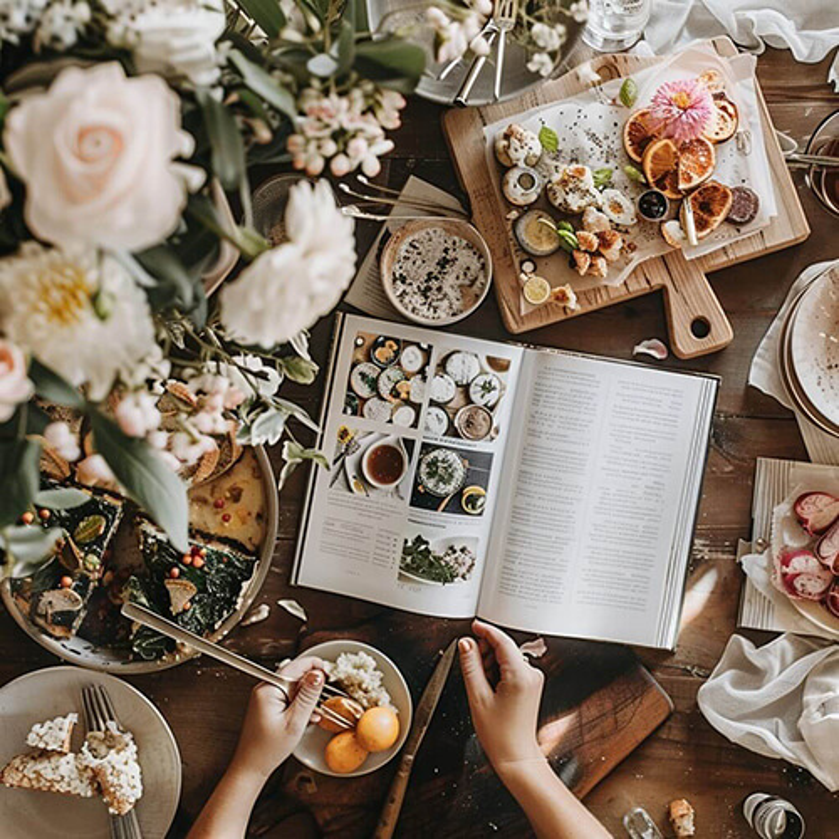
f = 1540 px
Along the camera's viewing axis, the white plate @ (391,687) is 154.5 centimetres out.
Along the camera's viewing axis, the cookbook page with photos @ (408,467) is 155.9 centimetres out.
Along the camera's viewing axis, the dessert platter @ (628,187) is 153.4 centimetres out.
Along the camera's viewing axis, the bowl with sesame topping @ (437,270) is 153.8 centimetres out.
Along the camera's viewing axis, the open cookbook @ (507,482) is 156.7 centimetres out.
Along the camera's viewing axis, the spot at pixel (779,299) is 158.9 centimetres out.
